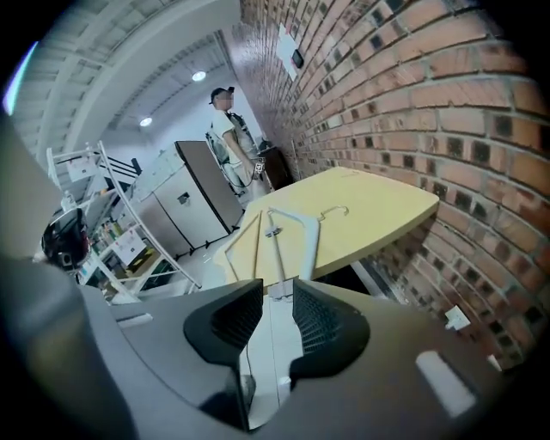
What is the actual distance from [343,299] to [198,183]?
228.3 cm

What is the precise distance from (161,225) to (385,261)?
3.26 metres

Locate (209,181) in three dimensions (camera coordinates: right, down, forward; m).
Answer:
(-1.196, -0.646, 2.105)

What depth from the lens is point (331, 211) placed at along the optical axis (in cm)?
36.4

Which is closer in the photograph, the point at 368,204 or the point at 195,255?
the point at 368,204

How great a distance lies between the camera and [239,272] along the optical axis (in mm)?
298

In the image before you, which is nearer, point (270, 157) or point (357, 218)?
point (357, 218)

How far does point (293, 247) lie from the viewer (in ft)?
0.98

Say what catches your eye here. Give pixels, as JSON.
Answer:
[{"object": "white hanger", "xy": [312, 234]}]

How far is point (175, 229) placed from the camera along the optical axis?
214.6cm

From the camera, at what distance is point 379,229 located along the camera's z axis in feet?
0.78

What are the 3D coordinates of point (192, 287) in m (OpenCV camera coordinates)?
(-0.989, 0.822, 1.267)

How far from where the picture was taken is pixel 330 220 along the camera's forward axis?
334mm

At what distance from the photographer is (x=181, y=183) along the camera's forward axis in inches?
69.84

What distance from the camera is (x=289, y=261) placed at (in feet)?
0.88

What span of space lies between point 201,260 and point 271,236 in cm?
211.9

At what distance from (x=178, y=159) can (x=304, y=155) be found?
1.84 m

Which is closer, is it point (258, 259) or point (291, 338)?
point (258, 259)
